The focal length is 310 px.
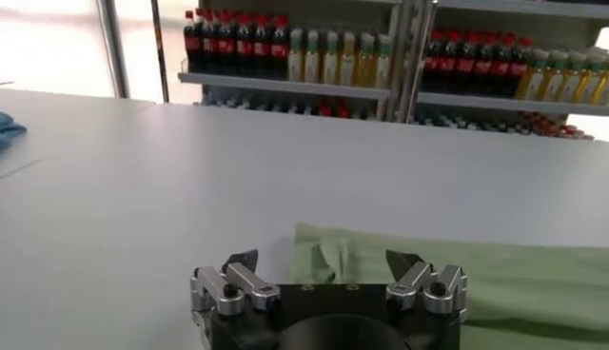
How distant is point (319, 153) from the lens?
0.48m

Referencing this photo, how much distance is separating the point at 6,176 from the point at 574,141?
91.8 centimetres

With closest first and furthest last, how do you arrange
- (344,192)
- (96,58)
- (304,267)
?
1. (304,267)
2. (344,192)
3. (96,58)

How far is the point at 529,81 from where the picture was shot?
1259mm

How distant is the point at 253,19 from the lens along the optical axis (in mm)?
1302

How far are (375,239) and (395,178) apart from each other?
0.15m

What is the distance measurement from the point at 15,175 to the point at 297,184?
0.33 metres

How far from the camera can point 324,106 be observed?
4.654ft

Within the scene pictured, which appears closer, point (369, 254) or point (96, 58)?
point (369, 254)

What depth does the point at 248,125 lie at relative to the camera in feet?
1.86

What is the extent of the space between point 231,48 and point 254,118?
2.625 feet

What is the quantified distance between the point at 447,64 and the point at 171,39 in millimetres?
1476

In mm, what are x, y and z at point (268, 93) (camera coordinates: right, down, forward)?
(-177, -426, 1549)

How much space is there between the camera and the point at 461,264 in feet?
0.90

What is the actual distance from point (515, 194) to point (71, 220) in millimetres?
502

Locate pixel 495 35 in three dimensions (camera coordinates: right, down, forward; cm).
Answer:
(82.3, -62.3, 134.1)

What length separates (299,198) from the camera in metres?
0.36

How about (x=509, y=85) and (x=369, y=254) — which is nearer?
(x=369, y=254)

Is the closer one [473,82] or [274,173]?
[274,173]

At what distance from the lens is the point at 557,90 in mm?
1273

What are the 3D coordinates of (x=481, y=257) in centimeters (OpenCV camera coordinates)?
(16.0, 7.0, 28.1)

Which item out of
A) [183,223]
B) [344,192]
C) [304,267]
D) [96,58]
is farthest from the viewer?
[96,58]

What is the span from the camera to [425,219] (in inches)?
13.10
